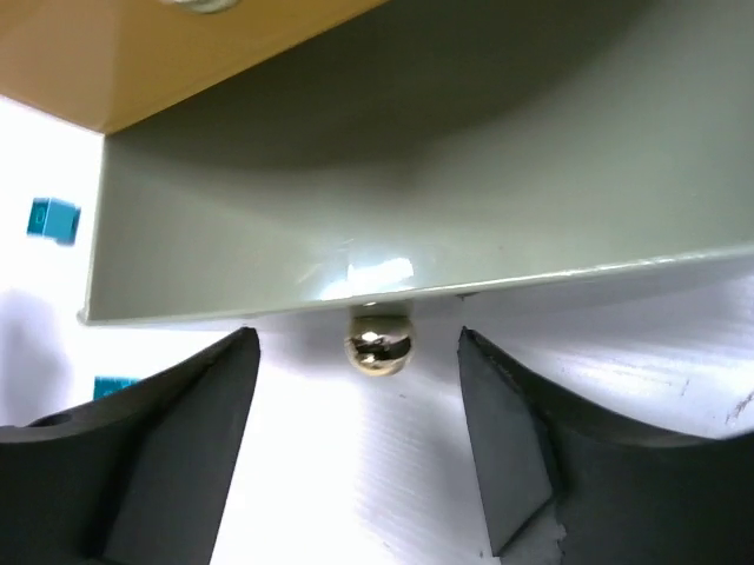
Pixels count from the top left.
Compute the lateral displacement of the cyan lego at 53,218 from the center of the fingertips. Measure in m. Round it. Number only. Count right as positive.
-0.25
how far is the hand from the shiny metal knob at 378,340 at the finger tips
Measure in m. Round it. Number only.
0.01
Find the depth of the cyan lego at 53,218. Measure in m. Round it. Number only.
0.36
